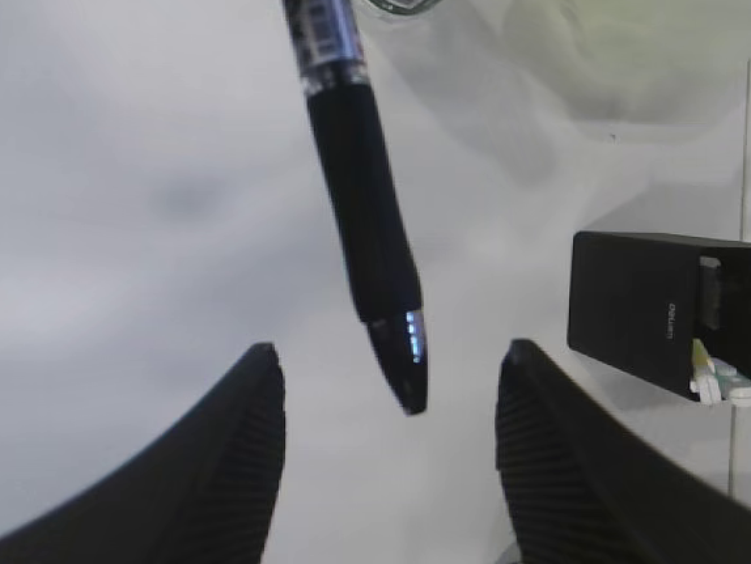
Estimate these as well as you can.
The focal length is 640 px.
- Are my fingertips within 30 cm of the pen holder at column 649, row 295? Yes or no?
- Yes.
